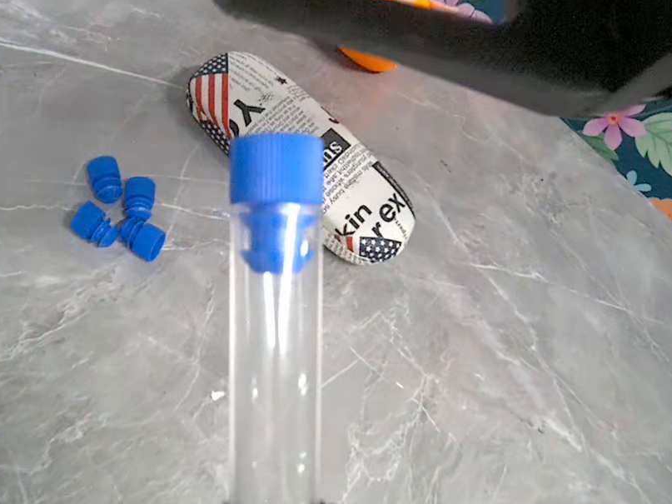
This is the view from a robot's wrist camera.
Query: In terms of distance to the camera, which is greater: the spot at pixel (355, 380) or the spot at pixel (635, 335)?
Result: I think the spot at pixel (635, 335).
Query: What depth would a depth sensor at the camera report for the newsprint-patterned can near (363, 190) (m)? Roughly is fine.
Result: Its depth is about 0.31m.
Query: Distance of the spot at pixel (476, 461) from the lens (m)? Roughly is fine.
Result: Estimated at 0.30m.
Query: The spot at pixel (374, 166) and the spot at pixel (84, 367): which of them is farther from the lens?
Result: The spot at pixel (374, 166), I'd say.
